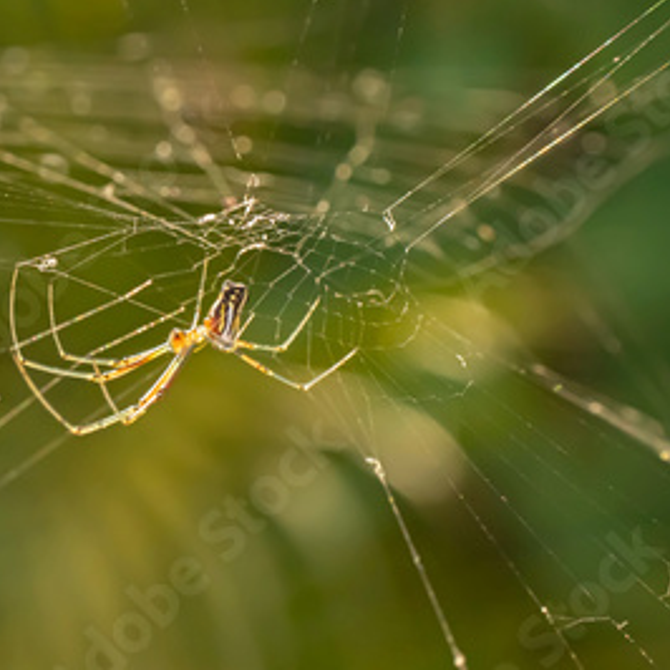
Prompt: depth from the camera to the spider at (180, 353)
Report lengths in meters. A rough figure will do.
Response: About 0.16 m

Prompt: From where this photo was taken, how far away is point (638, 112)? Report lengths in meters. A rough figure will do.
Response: About 0.20 m

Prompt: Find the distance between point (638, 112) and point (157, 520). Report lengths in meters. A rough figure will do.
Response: About 0.07 m

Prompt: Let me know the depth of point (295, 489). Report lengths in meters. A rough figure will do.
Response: About 0.17 m

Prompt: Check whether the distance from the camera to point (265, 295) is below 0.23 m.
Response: Yes

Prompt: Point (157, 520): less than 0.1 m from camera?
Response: No

